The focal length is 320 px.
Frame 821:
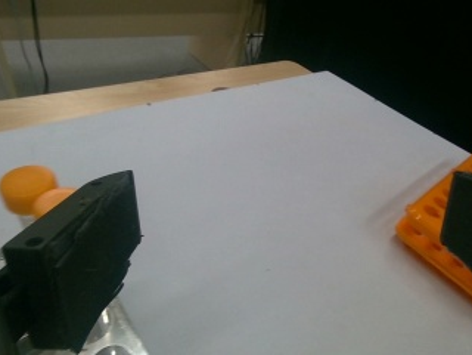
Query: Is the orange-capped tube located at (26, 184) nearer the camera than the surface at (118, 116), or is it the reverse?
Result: orange-capped tube located at (26, 184)
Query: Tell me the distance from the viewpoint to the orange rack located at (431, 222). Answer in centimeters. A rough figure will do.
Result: 28
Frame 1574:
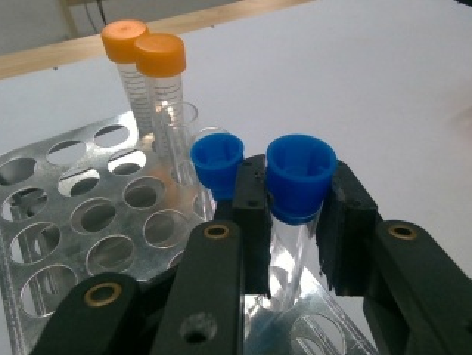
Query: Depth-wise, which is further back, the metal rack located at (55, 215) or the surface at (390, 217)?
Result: surface at (390, 217)
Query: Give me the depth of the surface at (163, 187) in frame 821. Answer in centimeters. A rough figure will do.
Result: 33
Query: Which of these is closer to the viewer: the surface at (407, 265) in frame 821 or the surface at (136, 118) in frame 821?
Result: surface at (407, 265) in frame 821
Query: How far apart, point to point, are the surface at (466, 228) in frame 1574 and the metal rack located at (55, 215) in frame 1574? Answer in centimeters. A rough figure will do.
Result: 26
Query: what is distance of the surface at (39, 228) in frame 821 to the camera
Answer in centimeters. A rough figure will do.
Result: 6
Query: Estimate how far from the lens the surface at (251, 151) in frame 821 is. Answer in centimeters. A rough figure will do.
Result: 40
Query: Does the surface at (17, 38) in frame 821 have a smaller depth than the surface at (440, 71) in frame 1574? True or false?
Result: false
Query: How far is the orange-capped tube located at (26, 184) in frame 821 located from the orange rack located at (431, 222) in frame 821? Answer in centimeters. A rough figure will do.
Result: 30
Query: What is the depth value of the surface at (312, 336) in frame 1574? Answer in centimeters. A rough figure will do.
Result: 9
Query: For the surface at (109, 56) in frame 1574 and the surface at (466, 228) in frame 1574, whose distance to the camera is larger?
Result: surface at (466, 228) in frame 1574
